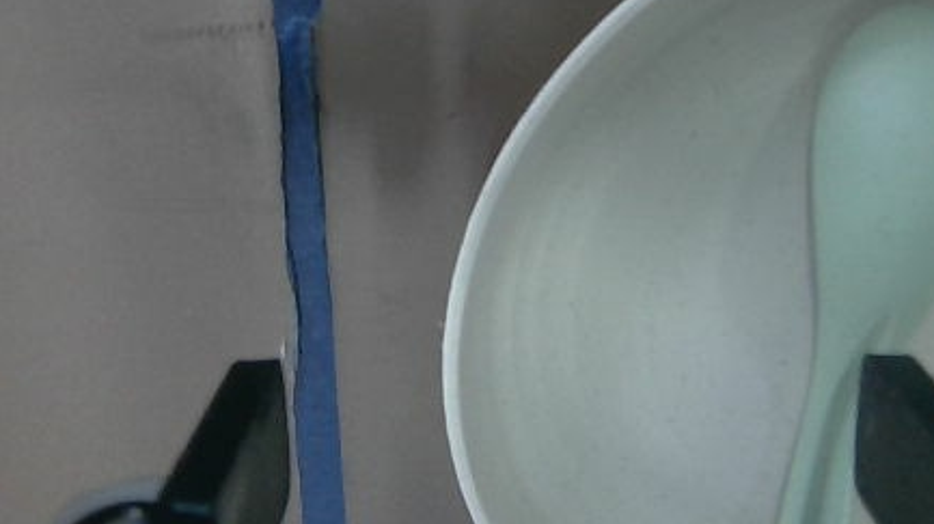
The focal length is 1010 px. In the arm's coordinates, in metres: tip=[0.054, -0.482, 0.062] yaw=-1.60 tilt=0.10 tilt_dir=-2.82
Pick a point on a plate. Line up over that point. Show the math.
Plate: at (626, 341)
Spot straight below the gripper: (547, 234)
Gap right in the picture ~ 0.018 m
Gap up in the picture ~ -0.027 m
Picture right, in the arm's axes = (cos(yaw), sin(yaw)) = (cos(-1.60), sin(-1.60)) = (-0.029, -1.000)
Picture up, in the arm's axes = (-sin(yaw), cos(yaw)) = (1.000, -0.029)
Move = gap right * picture right + gap up * picture up = 0.018 * (-0.029, -1.000) + (-0.027) * (1.000, -0.029) = (-0.028, -0.017) m
Target = tip + move = (0.054, -0.482) + (-0.028, -0.017) = (0.026, -0.499) m
Distance to move = sqrt((-0.028)**2 + (-0.017)**2) = 0.033 m
Lined up to begin with (within 0.02 m)? 0.033 >= 0.02, so no
